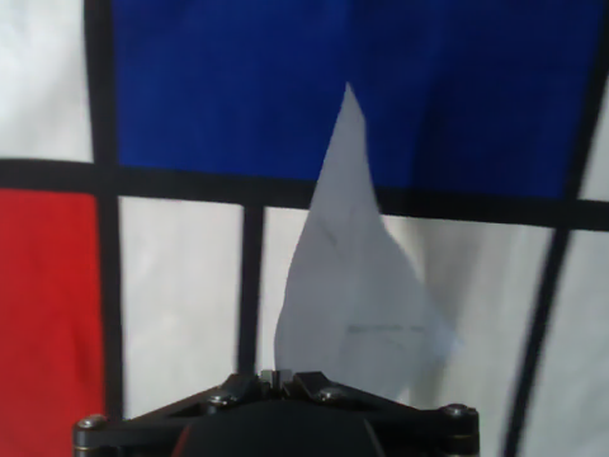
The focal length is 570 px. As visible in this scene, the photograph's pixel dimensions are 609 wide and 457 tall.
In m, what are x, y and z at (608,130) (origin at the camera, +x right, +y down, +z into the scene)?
(0.246, -0.080, 0.474)

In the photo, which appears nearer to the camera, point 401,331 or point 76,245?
point 76,245

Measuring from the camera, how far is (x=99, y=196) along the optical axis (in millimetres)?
453

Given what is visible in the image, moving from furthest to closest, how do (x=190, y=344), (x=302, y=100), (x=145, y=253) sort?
1. (x=190, y=344)
2. (x=145, y=253)
3. (x=302, y=100)

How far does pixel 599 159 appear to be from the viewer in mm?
482

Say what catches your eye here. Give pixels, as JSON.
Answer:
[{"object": "pointed sheet", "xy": [353, 273]}]

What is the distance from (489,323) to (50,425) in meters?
0.411

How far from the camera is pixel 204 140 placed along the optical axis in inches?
17.53

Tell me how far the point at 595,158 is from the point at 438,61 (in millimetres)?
159

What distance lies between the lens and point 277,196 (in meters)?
0.466

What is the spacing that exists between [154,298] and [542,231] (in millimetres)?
338

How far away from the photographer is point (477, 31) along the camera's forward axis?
1.434 ft

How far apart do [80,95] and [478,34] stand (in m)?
0.303

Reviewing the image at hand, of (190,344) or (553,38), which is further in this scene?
(190,344)

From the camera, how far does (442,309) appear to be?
51.6cm

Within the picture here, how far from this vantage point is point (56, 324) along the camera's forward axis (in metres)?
0.488

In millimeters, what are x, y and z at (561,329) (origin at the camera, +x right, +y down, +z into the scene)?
(235, 92, 536)

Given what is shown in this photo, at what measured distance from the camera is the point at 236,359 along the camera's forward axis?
0.516 metres
